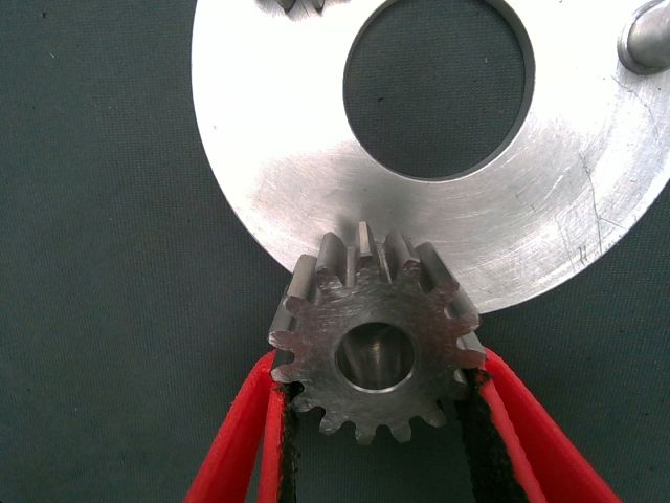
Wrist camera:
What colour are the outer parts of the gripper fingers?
Bright red
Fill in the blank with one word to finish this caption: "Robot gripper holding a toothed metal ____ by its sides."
gear
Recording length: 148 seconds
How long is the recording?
148 seconds
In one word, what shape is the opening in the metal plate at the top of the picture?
Circle
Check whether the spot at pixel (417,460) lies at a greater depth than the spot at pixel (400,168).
yes
